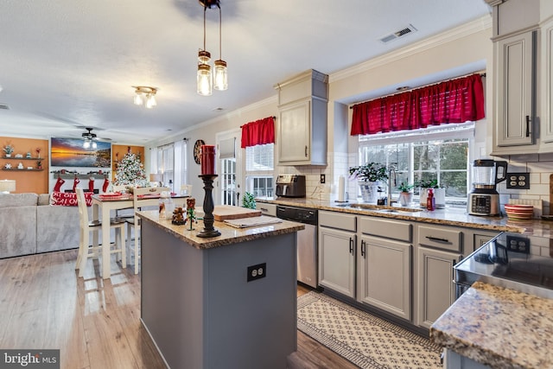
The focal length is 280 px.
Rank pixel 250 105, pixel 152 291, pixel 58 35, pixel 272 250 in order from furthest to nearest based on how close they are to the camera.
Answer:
pixel 250 105 > pixel 58 35 > pixel 152 291 > pixel 272 250

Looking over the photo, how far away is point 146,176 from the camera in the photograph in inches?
366

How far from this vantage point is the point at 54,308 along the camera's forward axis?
8.32ft

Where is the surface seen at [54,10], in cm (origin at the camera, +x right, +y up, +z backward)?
(-167, 131, -208)

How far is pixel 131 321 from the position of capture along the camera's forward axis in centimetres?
237

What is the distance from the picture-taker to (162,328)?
6.21ft

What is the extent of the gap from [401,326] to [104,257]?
3272 millimetres

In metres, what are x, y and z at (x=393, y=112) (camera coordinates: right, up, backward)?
(1.28, 0.78, -3.02)

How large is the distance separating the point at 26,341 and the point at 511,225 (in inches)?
135

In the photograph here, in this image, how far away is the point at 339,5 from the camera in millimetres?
2041

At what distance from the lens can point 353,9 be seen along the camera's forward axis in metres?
2.09

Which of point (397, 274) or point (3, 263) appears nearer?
point (397, 274)

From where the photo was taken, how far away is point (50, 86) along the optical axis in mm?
3787

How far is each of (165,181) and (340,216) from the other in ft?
22.1

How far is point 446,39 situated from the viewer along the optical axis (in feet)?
7.95

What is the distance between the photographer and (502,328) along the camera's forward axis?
0.58 meters

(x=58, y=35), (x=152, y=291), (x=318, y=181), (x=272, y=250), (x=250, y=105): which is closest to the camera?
(x=272, y=250)

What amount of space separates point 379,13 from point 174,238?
7.26 ft

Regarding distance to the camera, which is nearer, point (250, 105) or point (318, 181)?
point (318, 181)

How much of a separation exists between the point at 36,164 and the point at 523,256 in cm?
1067

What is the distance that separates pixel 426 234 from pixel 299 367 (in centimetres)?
129

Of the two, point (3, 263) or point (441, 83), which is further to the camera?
point (3, 263)

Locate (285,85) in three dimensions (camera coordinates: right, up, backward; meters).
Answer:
(0.12, 1.30, -3.65)
